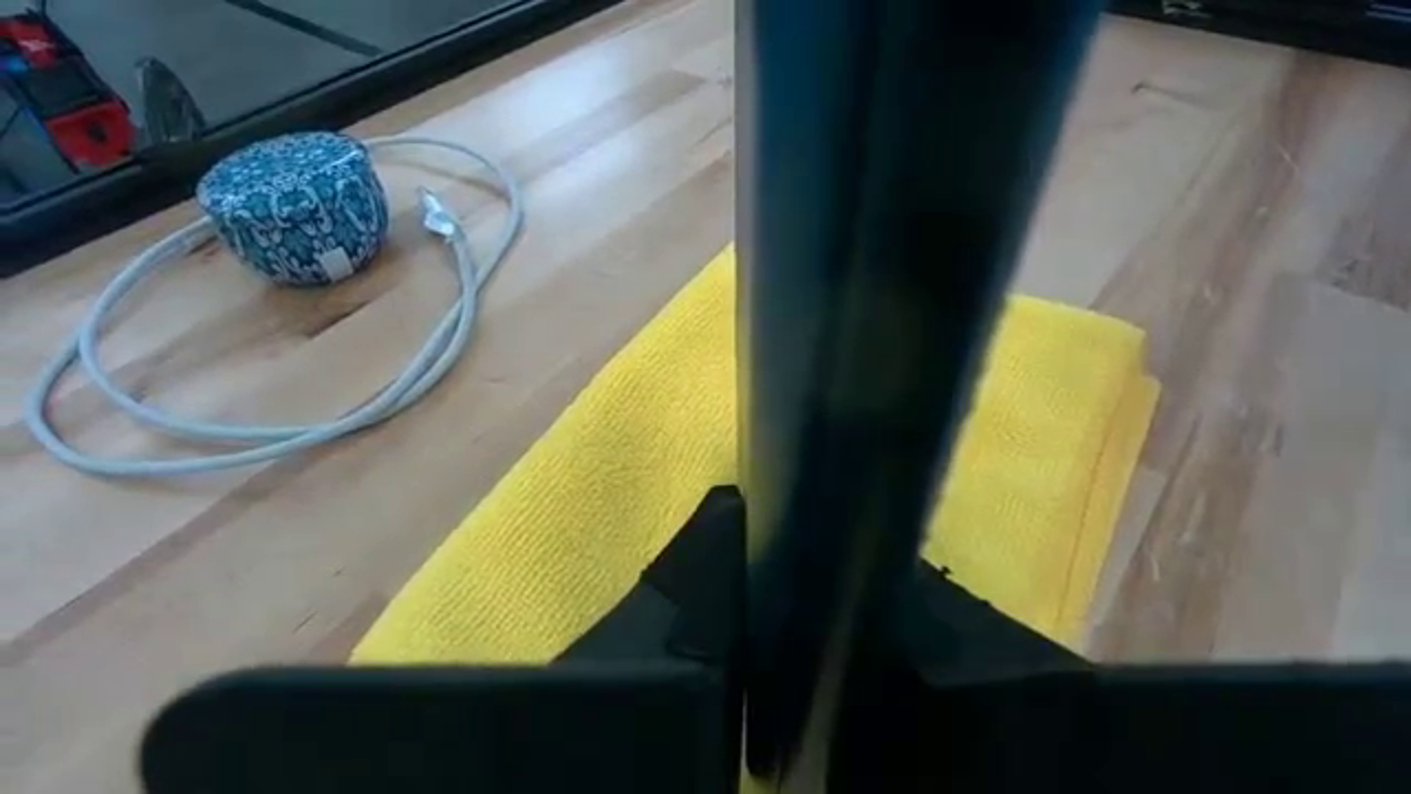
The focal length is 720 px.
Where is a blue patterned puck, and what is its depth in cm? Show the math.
Position in the image: (292, 197)
Edges: (224, 240), (376, 180)
Apparent span = sqrt((376 - 224)**2 + (240 - 180)**2) = 163 px
True span ~ 5.9 cm
Depth = focal length * true span / apparent span = 720 * 5.9 / 163 = 26.1 cm
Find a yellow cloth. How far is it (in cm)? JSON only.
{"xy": [541, 561], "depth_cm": 19.6}
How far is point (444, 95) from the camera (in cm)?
41.5
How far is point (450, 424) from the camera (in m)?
0.24
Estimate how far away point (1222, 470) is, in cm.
21.8
